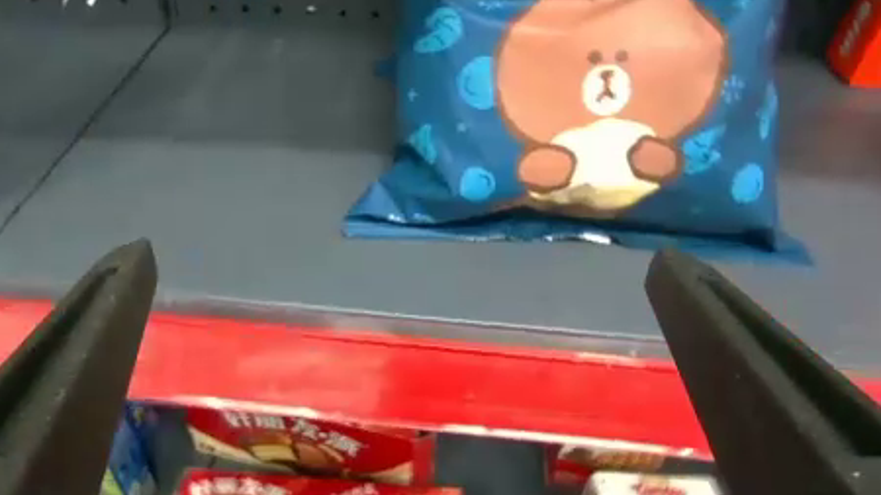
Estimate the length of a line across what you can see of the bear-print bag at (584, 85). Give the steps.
Real span ≈ 15.5 cm
Endpoints: (395, 75), (776, 97)
Span in pixels = sqrt((776 - 395)^2 + (97 - 75)^2) = 382 px
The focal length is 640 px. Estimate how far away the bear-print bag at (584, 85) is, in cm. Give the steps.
Distance = focal length * real span / span in pixels = 640 * 15.5 / 382 = 26.0 cm
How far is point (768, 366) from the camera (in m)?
0.09
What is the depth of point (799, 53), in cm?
43.4
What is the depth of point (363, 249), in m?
0.30
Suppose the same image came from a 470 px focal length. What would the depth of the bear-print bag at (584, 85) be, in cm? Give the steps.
Distance = focal length * real span / span in pixels = 470 * 15.5 / 382 = 19.1 cm
